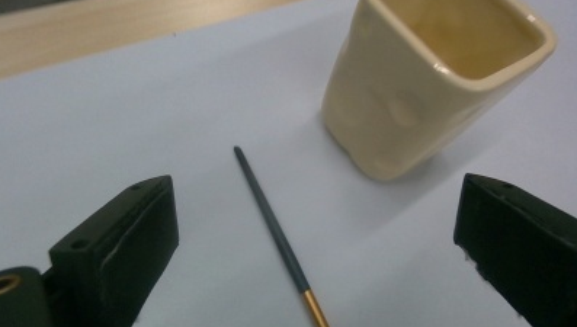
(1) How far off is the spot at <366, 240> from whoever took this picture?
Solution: 0.215 metres
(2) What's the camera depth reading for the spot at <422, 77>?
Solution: 0.148 metres
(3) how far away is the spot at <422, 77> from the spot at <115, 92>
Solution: 0.217 metres
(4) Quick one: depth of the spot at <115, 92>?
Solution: 0.240 metres
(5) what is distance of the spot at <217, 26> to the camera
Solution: 0.285 metres
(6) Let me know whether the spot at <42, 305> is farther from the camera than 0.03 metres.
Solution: yes
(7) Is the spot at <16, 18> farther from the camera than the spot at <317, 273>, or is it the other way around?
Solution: the spot at <16, 18>
